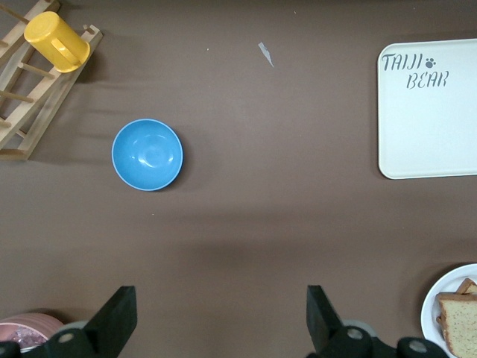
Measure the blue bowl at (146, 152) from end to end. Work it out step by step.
Physical size: about 13.7 cm
Edge pixels: (147, 118), (147, 190)
Size in the image = 190 - 118 = 72 px
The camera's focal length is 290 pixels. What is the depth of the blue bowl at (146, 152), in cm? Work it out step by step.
Depth = focal length * physical size / size in the image = 290 * 13.7 / 72 = 55.2 cm
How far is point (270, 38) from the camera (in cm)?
56.9
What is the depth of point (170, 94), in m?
0.582
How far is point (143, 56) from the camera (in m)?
0.575
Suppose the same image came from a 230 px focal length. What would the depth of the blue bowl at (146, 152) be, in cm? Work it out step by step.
Depth = focal length * physical size / size in the image = 230 * 13.7 / 72 = 43.8 cm
